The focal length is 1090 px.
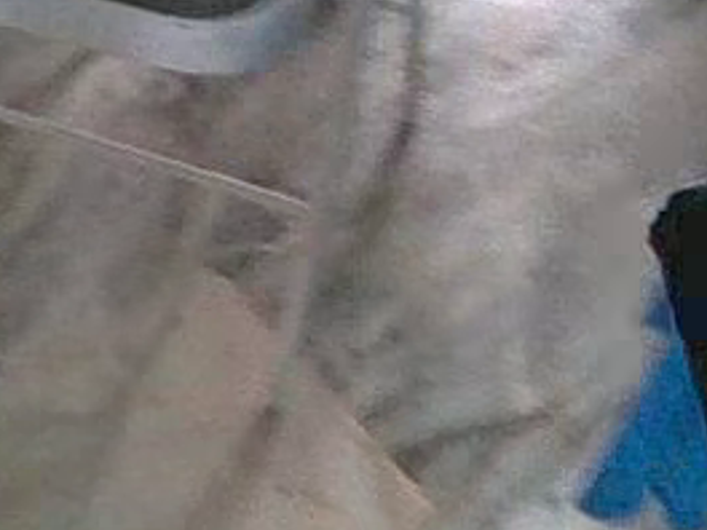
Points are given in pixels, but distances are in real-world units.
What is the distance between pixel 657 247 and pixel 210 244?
95.2 centimetres

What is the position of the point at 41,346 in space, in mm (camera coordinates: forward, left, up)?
(970, 284, -75)

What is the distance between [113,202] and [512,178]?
403mm

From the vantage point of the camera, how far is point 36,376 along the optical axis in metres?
0.954

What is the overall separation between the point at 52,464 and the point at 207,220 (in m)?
0.288

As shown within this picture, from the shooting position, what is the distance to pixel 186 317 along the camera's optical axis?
99.5cm

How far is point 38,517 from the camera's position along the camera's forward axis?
0.880 metres

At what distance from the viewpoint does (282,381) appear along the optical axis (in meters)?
0.957

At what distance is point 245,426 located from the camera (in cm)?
93.1

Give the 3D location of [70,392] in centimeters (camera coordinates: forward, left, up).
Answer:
(94.6, 24.9, -11.3)

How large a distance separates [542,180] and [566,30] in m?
0.236

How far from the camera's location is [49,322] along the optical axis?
0.986 m

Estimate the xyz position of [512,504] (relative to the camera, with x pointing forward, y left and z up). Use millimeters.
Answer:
(897, -123, -187)

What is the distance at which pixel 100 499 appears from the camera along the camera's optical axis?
0.891 meters

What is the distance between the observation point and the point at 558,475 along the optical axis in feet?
2.994

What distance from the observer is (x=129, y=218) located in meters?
1.067
